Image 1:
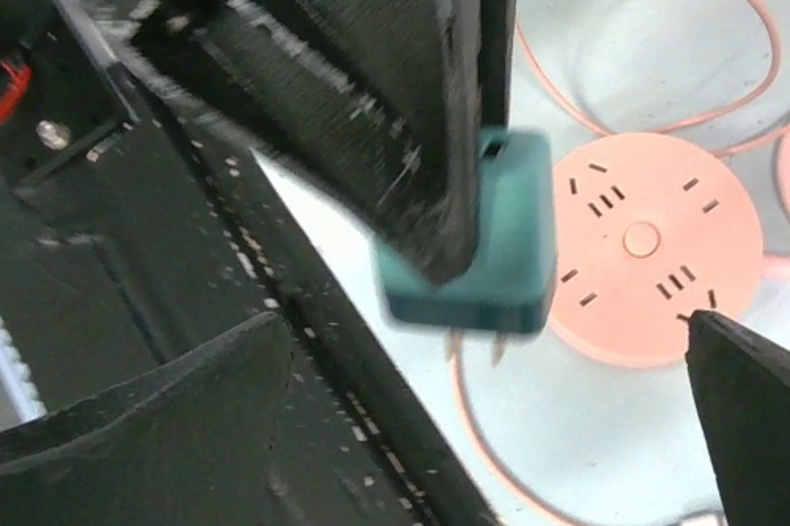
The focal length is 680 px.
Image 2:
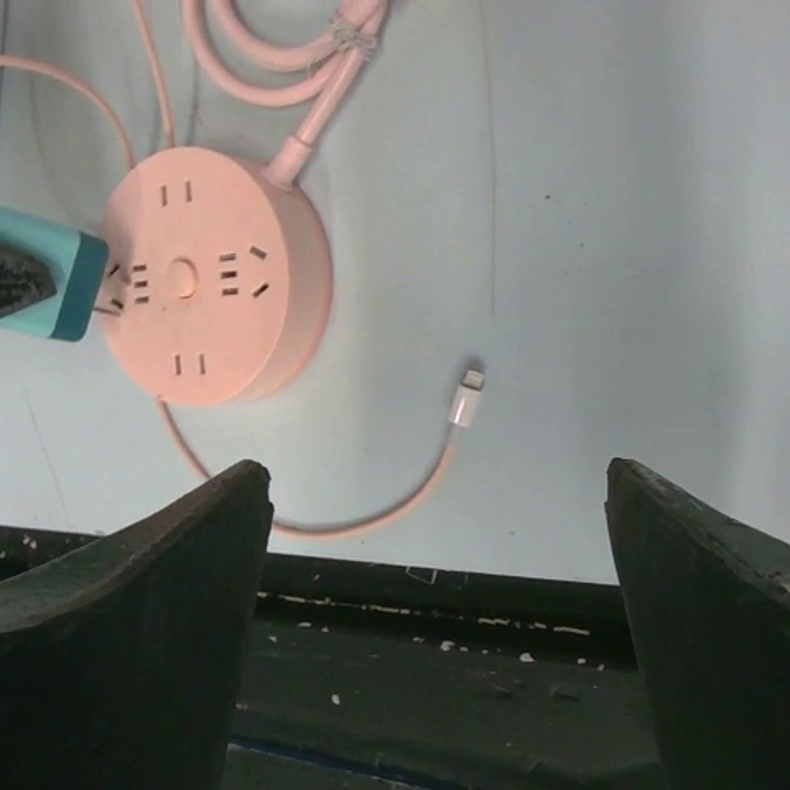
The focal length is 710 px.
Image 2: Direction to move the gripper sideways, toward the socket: left.
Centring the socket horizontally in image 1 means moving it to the left.
